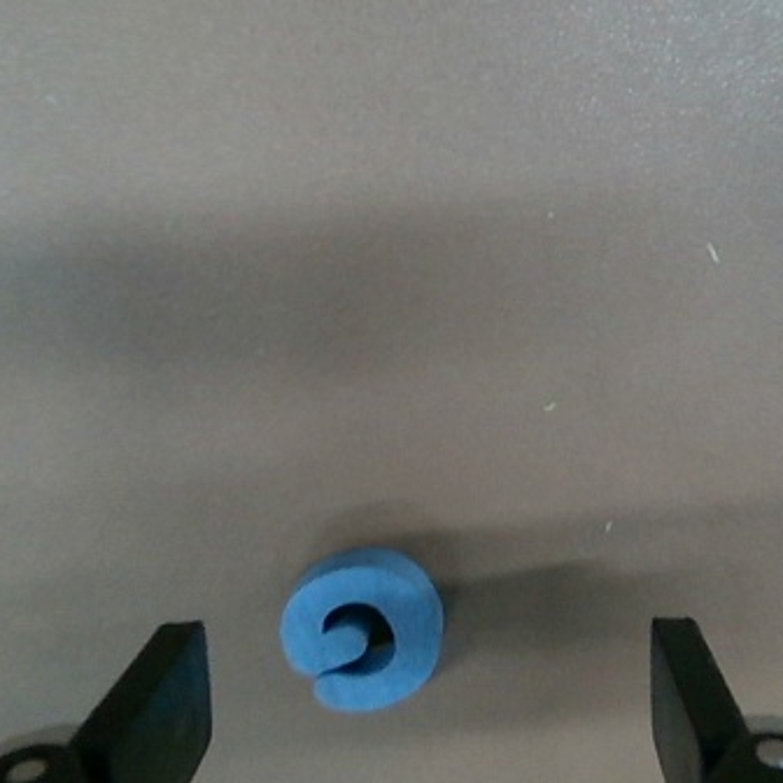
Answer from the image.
The blue letter at 364,632 measures 3.3 centimeters across.
Along the camera's viewing axis, the blue letter at 364,632 is 18.0 centimeters out.
